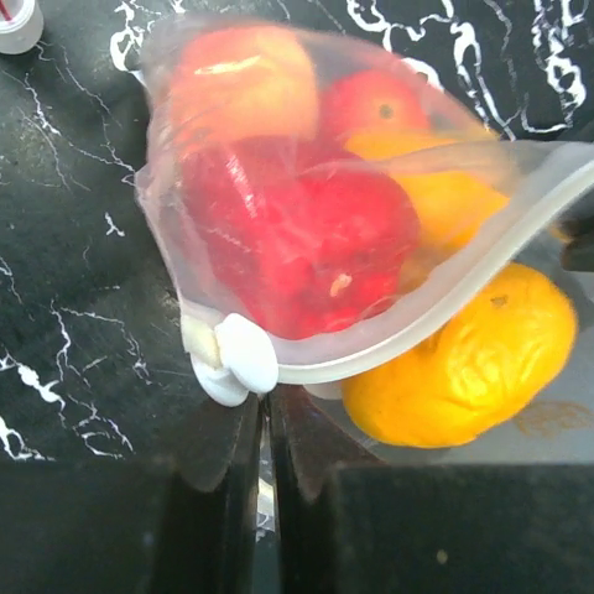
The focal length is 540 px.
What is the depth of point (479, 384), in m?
0.171
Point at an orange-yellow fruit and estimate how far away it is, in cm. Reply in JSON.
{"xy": [244, 92], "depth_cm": 22.8}
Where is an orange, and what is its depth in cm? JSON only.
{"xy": [454, 386], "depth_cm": 17.2}
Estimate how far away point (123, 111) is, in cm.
30.4
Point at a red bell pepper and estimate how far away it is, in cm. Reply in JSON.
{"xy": [306, 223], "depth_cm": 17.4}
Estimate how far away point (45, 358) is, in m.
0.315
